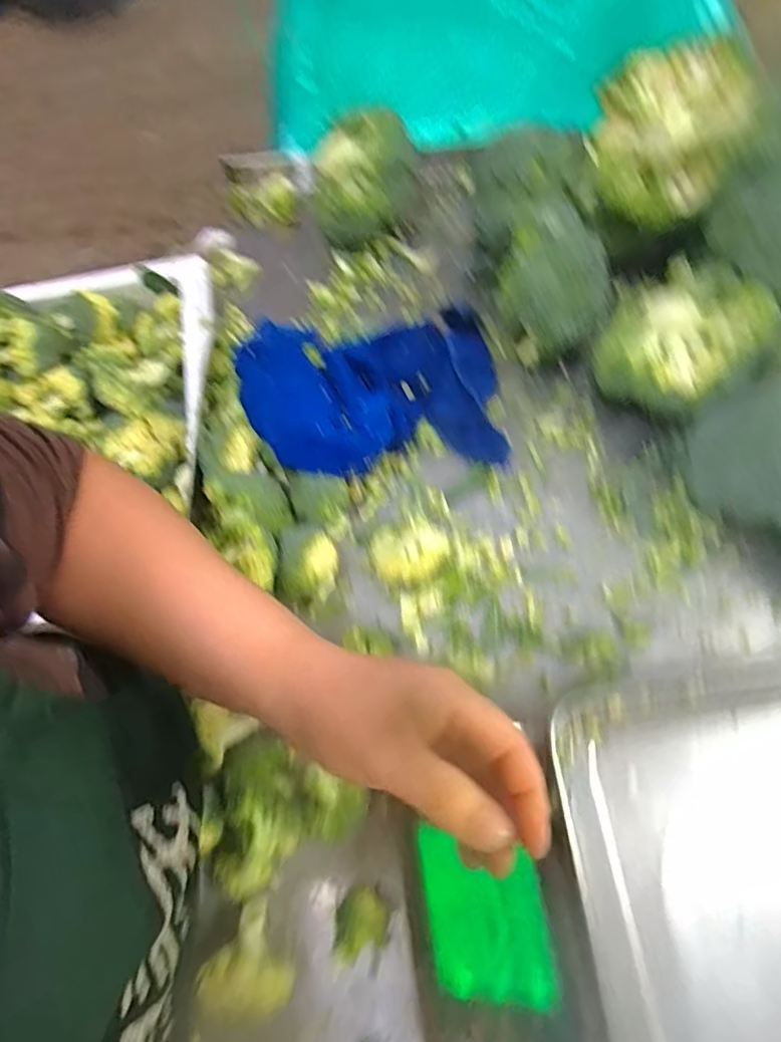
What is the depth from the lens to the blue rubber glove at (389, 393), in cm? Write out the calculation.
Edge pixels: (239, 400), (498, 381)
Real size parallel to the image plane ≈ 23.4 cm
Size in the image = √((498 - 239)² + (400 - 381)²) = 260 px
Focal length ≈ 580 px
Distance = focal length · real size / size in the image = 580 · 23.4 / 260 = 52.2 cm
